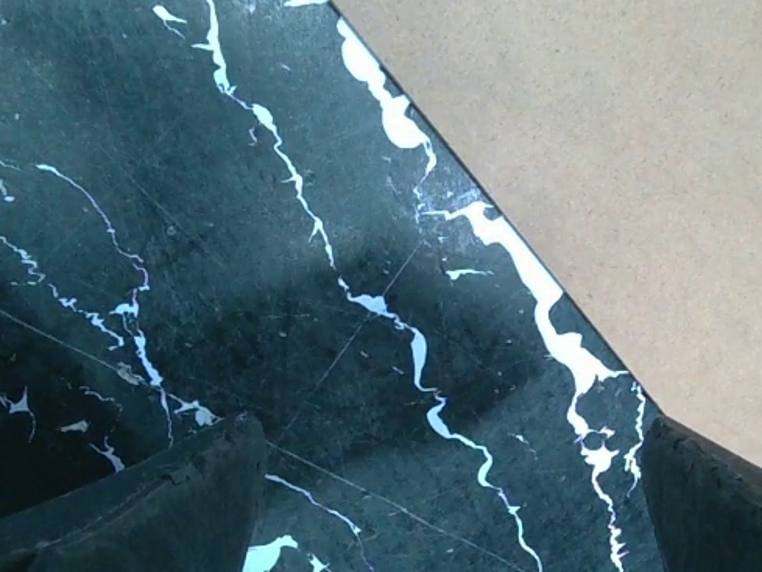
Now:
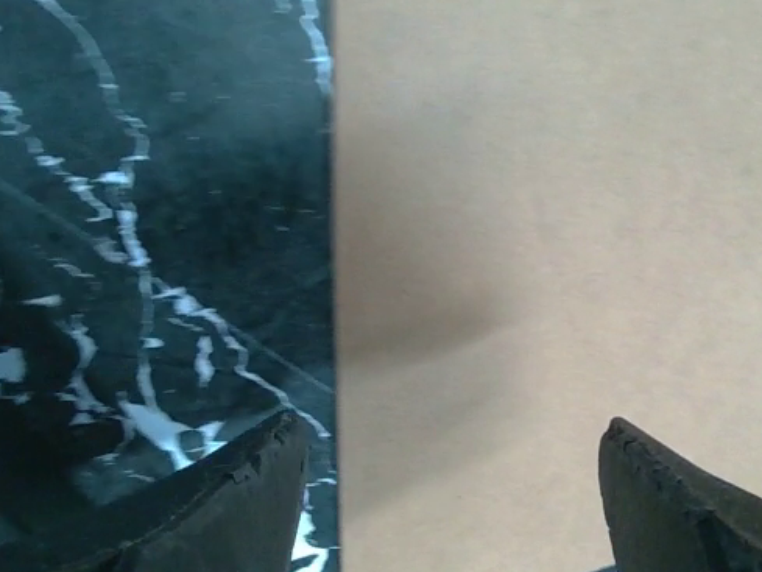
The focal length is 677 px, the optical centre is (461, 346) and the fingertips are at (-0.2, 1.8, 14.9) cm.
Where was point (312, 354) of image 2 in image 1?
[331, 451]
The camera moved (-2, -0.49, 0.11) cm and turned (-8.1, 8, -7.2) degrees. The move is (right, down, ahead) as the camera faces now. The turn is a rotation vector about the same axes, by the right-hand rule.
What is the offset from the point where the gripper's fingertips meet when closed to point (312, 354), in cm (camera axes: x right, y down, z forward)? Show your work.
Same point in image 1: (331, 451)
Lens distortion: small
Without the rotation = (331, 451) rotated by (8.1, -8, 7.2) degrees = (225, 333)
Parallax in x = 225 - 312 = -87 px
Pixels from centre = 225 - 461 = -236 px
Depth = (focal length * move right - pixels from centre * move ahead) / parallax = (677 * (-2) - (-236) * 0.11) / (-87) = (-1354 - (-25.96)) / (-87) = -1328.04 / (-87) = 15.3 cm
Right of the camera = (x - centre x) * depth / focal length = (312 - 461) * 15.3 / 677 = -3.4 cm
Down from the camera = (y - centre y) * depth / focal length = (354 - 346) * 15.3 / 677 = 0.2 cm
From the fingertips = (right, down, depth) - fingertips = (-3.4, 0.2, 15.3) - (-0.2, 1.8, 14.9) = (-3.2, -1.6, 0.4) cm
Between the fingers? maybe
